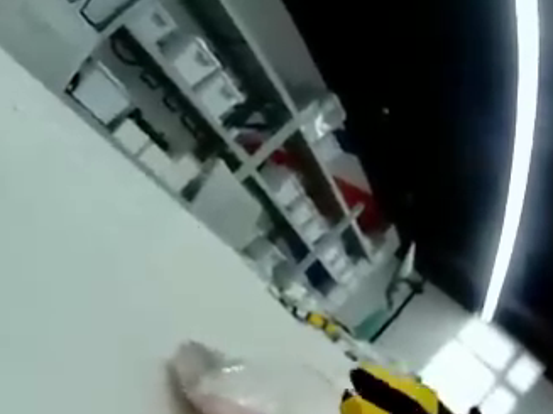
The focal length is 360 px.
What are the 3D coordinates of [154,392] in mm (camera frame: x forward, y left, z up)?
(152, 61, -88)

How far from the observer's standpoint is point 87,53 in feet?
3.860

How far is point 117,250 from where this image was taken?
296mm

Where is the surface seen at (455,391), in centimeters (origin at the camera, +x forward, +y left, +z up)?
(427.4, -265.3, -257.9)

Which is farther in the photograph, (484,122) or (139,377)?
(484,122)

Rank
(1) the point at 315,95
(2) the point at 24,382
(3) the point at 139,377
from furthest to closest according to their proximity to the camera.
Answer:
(1) the point at 315,95
(3) the point at 139,377
(2) the point at 24,382

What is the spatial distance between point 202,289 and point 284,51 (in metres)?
3.410

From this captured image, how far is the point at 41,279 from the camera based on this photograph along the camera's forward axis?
6.00 inches

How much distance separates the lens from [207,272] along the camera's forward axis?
1.887ft

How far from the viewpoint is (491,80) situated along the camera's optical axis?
91.74 inches

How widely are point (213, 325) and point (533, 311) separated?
5118mm

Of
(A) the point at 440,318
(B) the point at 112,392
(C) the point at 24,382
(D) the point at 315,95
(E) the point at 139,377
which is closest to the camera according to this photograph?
(C) the point at 24,382

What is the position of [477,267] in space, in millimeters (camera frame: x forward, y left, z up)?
(4490, -2854, -751)

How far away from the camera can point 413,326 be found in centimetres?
516.8

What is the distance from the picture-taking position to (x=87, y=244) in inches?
9.74

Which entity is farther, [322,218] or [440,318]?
[440,318]

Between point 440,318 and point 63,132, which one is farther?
point 440,318

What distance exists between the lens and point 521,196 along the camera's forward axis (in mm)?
2418

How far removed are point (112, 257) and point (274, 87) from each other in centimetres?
270.7

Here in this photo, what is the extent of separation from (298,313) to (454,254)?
4.396m

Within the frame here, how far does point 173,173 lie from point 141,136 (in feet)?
1.361

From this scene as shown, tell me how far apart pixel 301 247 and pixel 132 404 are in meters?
4.105

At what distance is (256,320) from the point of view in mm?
556
